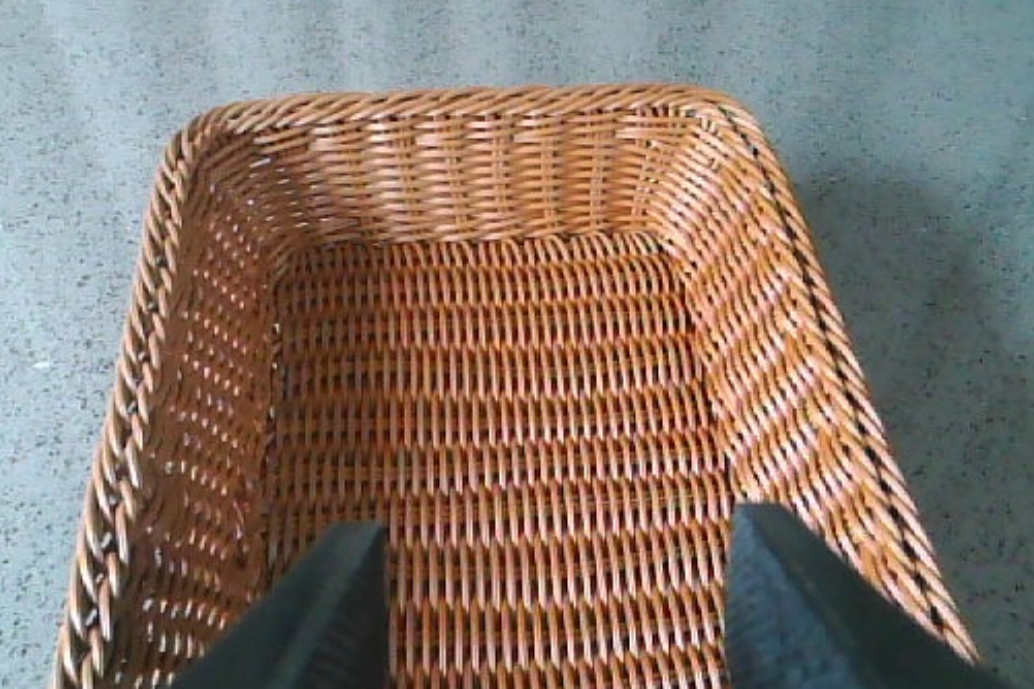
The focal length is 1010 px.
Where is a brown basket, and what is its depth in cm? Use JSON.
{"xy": [523, 329], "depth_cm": 42.0}
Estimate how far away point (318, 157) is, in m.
0.428
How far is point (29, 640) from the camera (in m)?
0.339
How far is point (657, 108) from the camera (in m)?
0.436
